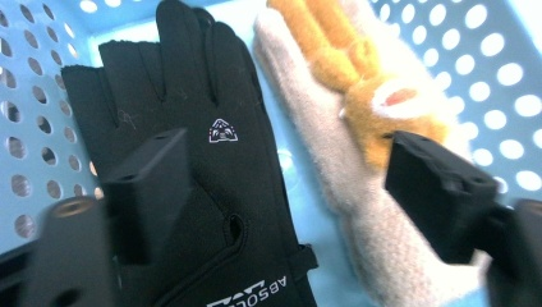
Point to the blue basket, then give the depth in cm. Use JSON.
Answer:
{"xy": [38, 128], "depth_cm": 12.3}

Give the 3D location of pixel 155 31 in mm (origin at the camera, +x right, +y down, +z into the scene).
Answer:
(-82, -86, 194)

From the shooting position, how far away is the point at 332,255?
164 mm

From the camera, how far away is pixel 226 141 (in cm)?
14.5

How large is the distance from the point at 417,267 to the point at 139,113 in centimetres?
15.9

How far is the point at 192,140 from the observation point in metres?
0.14

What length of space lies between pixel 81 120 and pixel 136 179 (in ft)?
0.35

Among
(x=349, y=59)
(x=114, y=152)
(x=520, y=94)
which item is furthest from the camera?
(x=349, y=59)

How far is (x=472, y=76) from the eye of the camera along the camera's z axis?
13.6 cm

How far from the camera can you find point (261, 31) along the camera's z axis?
0.597 ft

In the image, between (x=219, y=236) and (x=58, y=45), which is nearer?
(x=219, y=236)

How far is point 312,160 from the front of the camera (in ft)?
0.57

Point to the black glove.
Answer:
[192,159]

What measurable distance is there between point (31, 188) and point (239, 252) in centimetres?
8.9

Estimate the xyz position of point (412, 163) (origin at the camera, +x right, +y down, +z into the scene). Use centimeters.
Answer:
(4.4, 0.3, 8.5)

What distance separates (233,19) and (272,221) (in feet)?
0.48

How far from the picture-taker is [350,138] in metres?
0.16

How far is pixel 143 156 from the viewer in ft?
0.26
